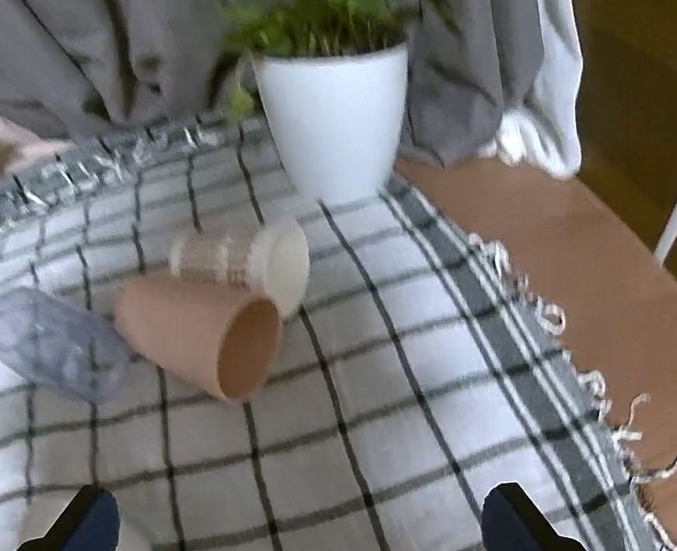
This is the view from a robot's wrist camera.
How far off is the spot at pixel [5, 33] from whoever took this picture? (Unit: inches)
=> around 14.4 in
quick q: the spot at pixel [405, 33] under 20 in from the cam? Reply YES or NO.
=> YES
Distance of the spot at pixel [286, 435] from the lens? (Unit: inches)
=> around 11.6 in
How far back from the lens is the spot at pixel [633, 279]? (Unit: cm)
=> around 39.3 cm
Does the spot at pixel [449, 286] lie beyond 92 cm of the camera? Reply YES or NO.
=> NO
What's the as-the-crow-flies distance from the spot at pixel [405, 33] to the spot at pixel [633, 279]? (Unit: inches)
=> around 11.8 in
